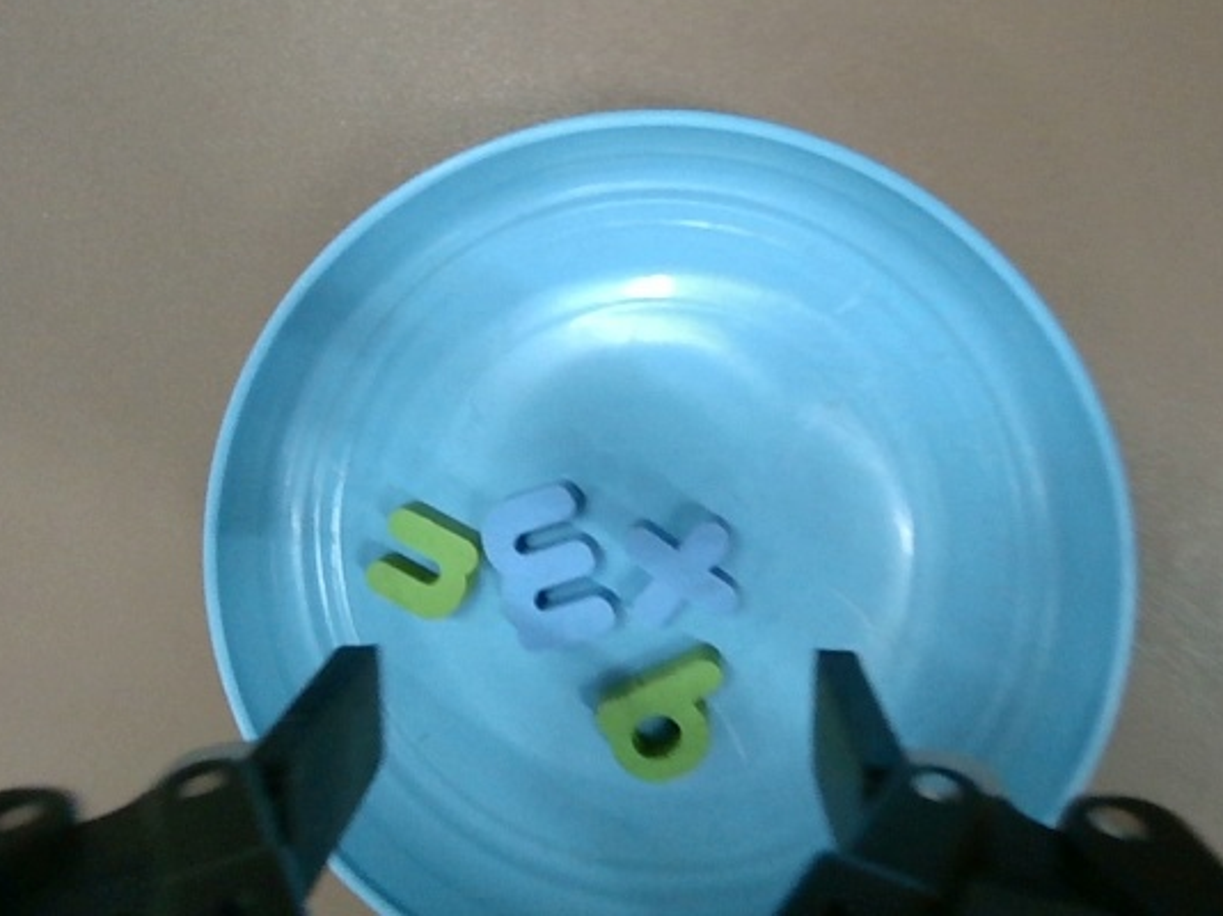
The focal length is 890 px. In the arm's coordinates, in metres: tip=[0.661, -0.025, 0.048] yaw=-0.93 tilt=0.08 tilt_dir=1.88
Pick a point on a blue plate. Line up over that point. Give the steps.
Blue plate: pixel (681, 314)
Going straight down, the gripper lands at: (622, 624)
Offset right in the image ≈ 0.016 m
Offset up in the image ≈ 0.073 m
Image right, in the arm's axes = (cos(yaw), sin(yaw)) = (cos(-0.93), sin(-0.93)) = (0.598, -0.802)
Image up, in the arm's axes = (-sin(yaw), cos(yaw)) = (0.802, 0.598)
Move = offset right * image right + offset up * image up = 0.016 * (0.598, -0.802) + 0.073 * (0.802, 0.598) = (0.068, 0.031) m
Target = tip + move = (0.661, -0.025) + (0.068, 0.031) = (0.729, 0.006) m
Distance to move = sqrt(0.068^2 + 0.031^2) = 0.075 m
Lined up to begin with (within 0.02 m)? 0.075 >= 0.02, so no
